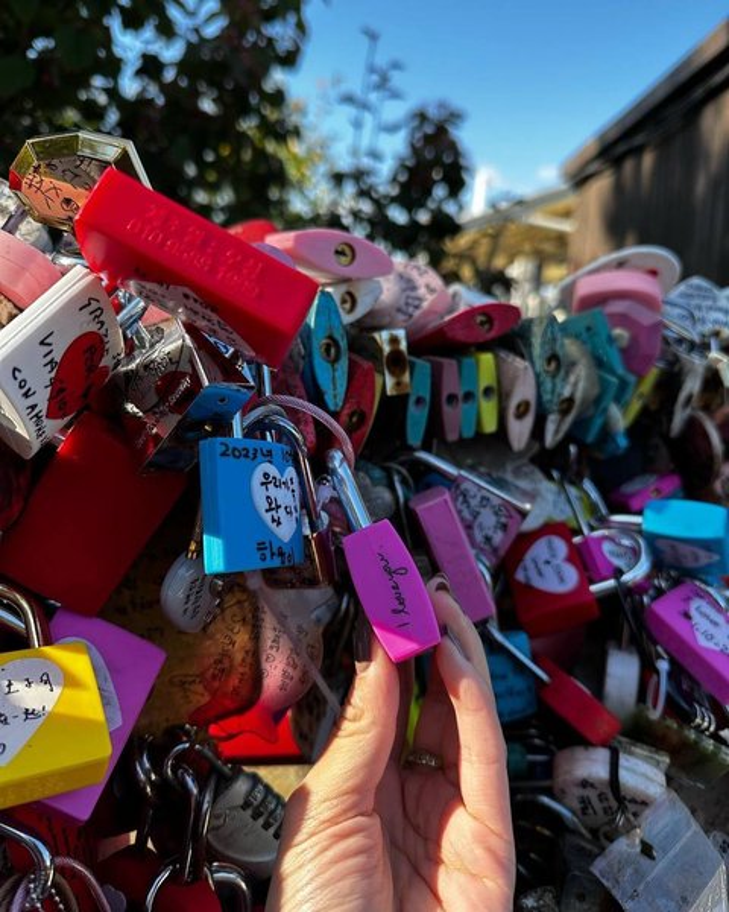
The blue padlock @ column 255, row 496 is approximately 2.9 centimetres in width.
The direct distance between the pink heart lock @ column 331, row 254 and the red padlock @ column 193, row 266 works out to 13.7 centimetres.
When the pink heart lock @ column 331, row 254 and the red padlock @ column 193, row 266 are compared by camera distance, the farther is the pink heart lock.
Of the teal padlock @ column 325, row 353 and the blue padlock @ column 255, row 496, the one with the larger depth is the teal padlock.
